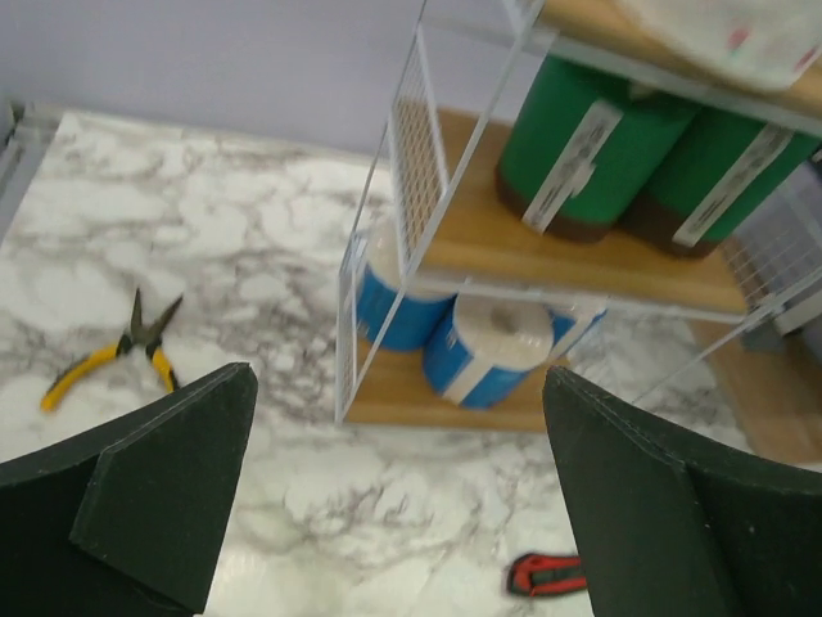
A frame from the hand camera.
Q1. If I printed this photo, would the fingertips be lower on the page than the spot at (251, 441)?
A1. no

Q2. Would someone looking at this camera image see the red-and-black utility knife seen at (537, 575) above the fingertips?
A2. no

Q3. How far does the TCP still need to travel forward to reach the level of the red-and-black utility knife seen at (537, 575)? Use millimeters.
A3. about 33 mm

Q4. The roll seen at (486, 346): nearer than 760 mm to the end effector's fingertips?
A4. yes

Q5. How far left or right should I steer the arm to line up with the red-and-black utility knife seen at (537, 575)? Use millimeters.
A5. right by 123 mm

